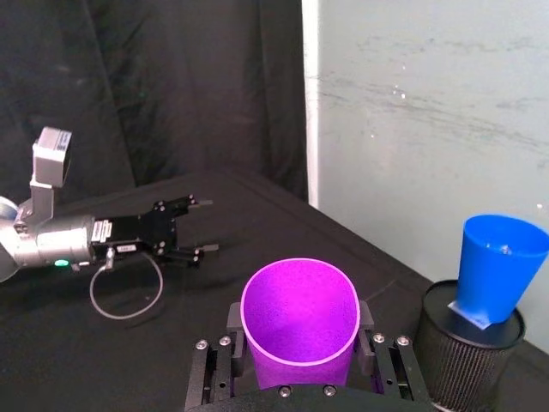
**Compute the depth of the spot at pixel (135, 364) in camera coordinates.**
0.387 meters

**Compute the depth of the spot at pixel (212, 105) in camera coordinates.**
0.860 meters

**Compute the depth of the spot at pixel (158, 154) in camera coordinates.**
0.858 meters

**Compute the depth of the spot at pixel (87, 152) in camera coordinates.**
0.752 meters

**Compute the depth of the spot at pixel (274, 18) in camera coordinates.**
0.841 meters

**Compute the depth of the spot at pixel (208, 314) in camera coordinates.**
0.450 meters

